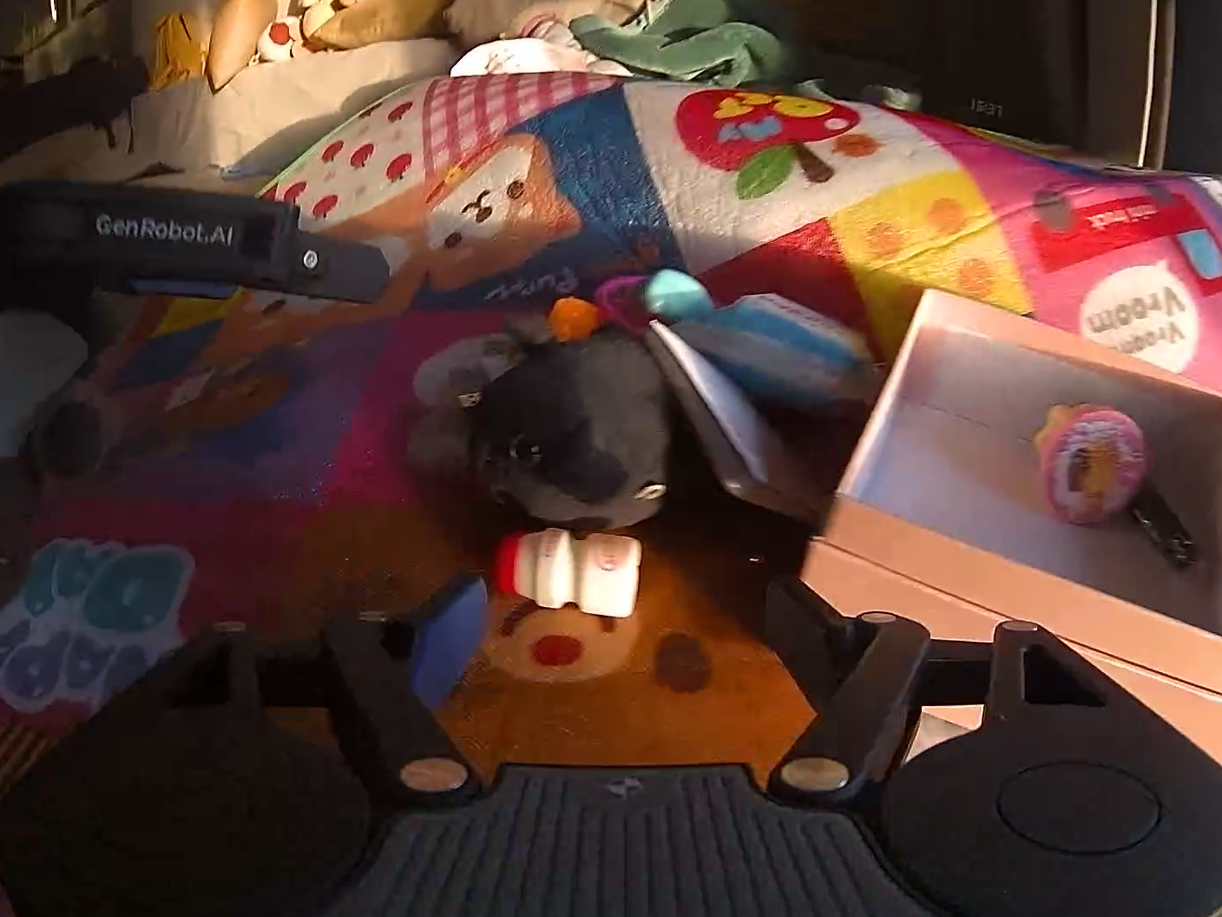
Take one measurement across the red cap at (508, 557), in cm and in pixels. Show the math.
Real span ≈ 2.0 cm
Opposite edges: (504, 593), (511, 534)
Span in the image = √((511 - 504)² + (593 - 534)²) = 59 px
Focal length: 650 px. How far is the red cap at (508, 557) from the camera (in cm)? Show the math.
Distance = focal length · real span / span in the image = 650 · 2.0 / 59 = 22.0 cm
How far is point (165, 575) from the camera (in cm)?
20.5
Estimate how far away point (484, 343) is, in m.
0.379
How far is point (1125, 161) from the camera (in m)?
0.477
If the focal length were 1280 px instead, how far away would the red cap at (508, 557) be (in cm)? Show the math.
Distance = focal length · real span / span in the image = 1280 · 2.0 / 59 = 43.4 cm
